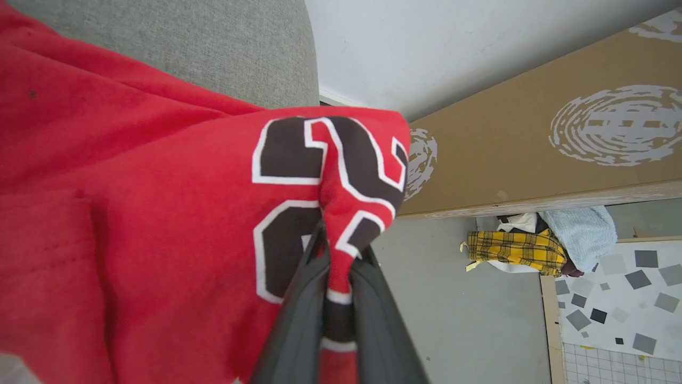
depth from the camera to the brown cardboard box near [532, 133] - 44.9 cm.
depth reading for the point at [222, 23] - 18.8 cm.
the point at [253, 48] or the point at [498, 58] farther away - The point at [498, 58].
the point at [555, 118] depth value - 42.4 cm.
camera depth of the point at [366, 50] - 54.9 cm.
